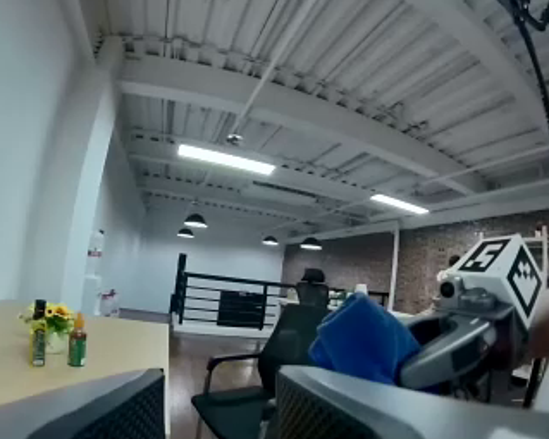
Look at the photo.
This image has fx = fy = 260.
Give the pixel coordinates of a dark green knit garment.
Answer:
Not in view.
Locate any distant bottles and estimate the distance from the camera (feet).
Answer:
column 78, row 346, 2 feet
